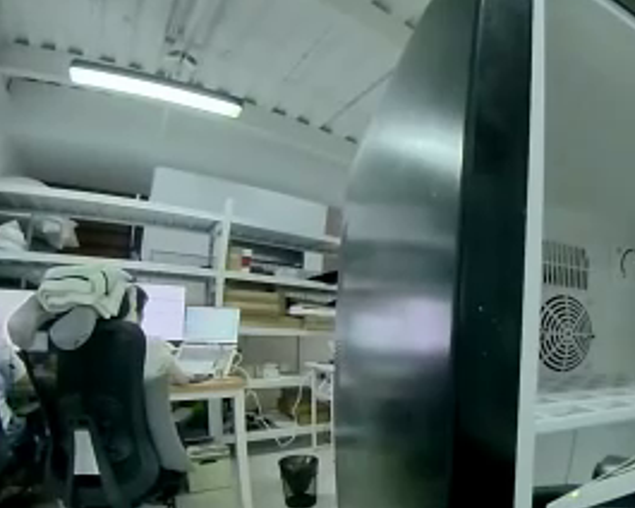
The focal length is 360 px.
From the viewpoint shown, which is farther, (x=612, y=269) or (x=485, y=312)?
(x=612, y=269)

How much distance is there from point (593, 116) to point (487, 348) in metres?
0.194

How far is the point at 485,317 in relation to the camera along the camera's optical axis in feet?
0.294

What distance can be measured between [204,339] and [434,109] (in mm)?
2594

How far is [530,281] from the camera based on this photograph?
9.3 cm

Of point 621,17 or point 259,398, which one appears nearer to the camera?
point 621,17

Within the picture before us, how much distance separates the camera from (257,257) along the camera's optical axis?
11.438 ft

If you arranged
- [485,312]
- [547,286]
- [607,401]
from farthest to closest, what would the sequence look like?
[547,286]
[607,401]
[485,312]

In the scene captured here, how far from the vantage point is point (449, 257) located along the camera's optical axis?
0.097 meters

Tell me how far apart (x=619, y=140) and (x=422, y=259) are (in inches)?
7.96

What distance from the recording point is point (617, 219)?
308 mm

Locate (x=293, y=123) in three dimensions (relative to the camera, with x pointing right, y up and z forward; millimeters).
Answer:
(-277, 1245, 3749)

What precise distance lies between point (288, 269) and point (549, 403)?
3.482 m

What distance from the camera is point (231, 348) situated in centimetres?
246.6

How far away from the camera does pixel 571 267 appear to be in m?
0.318

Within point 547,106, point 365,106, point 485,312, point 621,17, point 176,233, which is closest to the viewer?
point 485,312

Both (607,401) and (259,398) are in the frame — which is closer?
(607,401)

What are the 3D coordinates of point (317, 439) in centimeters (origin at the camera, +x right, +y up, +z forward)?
(-10.8, -169.8, 328.3)

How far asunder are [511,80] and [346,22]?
240.9 centimetres

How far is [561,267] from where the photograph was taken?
0.316 meters

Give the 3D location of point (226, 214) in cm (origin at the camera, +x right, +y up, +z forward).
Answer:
(-73.9, 32.1, 324.8)

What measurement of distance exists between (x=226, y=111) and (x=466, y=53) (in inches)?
117.82

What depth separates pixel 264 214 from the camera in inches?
171.47
